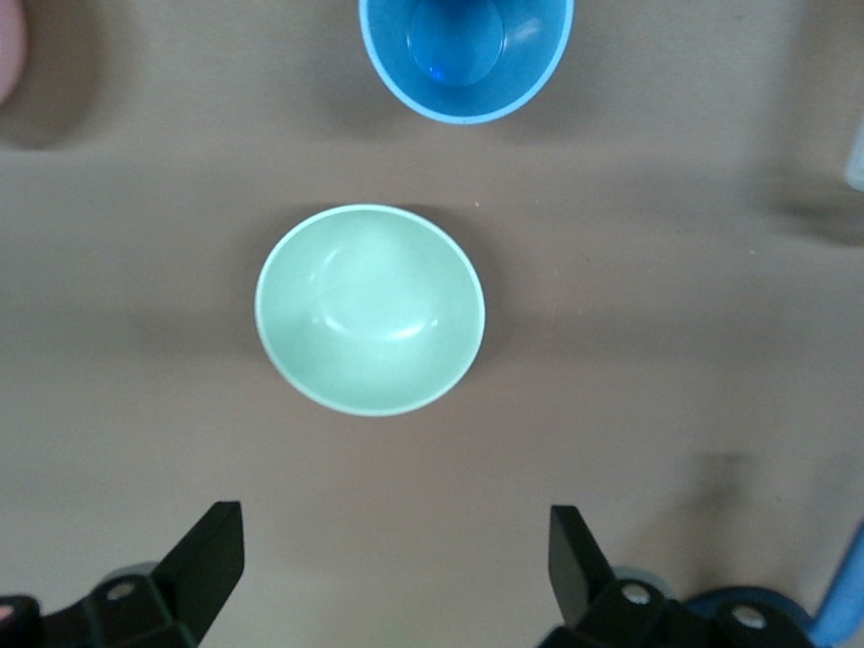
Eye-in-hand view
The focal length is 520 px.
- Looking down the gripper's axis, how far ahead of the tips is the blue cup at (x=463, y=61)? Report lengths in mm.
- approximately 160 mm
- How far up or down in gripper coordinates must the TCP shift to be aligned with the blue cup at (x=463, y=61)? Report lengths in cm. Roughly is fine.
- 20 cm up
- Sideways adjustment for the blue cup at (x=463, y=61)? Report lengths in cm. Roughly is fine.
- 3 cm right
